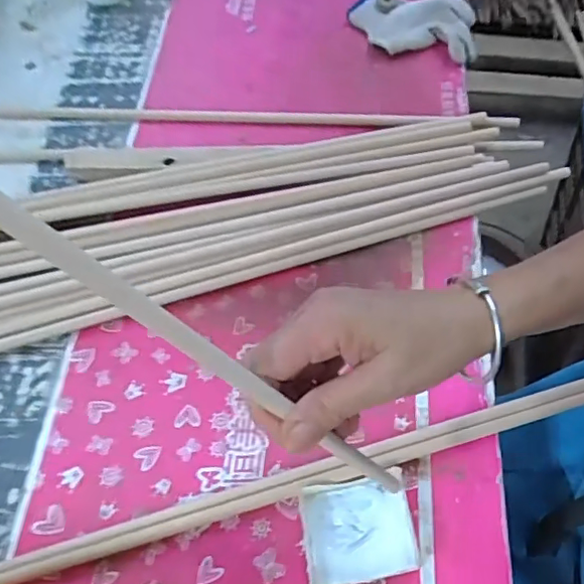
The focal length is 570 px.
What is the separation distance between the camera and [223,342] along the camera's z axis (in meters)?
0.501

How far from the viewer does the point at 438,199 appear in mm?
520

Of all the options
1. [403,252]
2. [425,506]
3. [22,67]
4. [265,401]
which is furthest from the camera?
[22,67]

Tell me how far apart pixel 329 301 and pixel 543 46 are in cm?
144.0

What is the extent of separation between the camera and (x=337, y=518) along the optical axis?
39.3 cm

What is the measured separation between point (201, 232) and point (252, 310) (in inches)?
3.50

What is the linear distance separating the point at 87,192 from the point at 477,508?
1.510 ft

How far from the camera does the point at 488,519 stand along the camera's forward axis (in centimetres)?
37.4

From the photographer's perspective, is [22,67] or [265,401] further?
[22,67]

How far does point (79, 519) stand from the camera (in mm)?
437

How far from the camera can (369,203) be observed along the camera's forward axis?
20.96 inches

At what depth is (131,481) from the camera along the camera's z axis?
447mm

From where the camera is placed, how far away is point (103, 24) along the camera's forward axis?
0.786m

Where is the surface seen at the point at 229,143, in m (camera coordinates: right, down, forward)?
(-0.053, -0.144, 0.625)

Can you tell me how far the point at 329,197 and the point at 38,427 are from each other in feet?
1.015

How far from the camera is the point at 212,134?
645mm

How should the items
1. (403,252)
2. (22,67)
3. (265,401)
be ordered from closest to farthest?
(265,401) < (403,252) < (22,67)

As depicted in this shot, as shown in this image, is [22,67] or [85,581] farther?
[22,67]

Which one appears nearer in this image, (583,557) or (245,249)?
(583,557)

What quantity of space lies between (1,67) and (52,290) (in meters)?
0.349

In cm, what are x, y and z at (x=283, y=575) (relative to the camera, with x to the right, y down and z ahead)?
(-0.3, 19.9, 38.2)

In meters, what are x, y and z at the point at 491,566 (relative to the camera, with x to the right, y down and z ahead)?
(0.140, 0.193, 0.356)

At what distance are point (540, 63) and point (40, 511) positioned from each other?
58.03 inches
